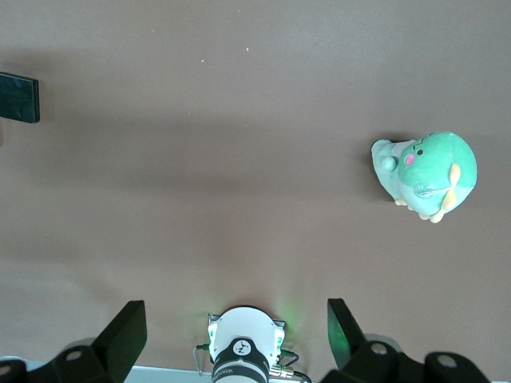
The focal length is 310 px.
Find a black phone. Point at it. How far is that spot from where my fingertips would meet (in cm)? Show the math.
Where the fingertips would meet: pixel (237, 305), depth ~ 16.4 cm
Black phone: pixel (18, 89), depth ~ 57.5 cm
Forward = object depth - fingertip depth = 57.5 - 16.4 = 41.1 cm
Right of the fingertips ~ -43.7 cm
Down from the fingertips ~ -25.3 cm
Straight-line distance = sqrt(forward**2 + right**2 + down**2) = sqrt(41.1**2 + (-43.7)**2 + (-25.3)**2) = 65.1 cm
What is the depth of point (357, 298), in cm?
71.3
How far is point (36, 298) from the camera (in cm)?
78.2
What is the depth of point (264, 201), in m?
0.64
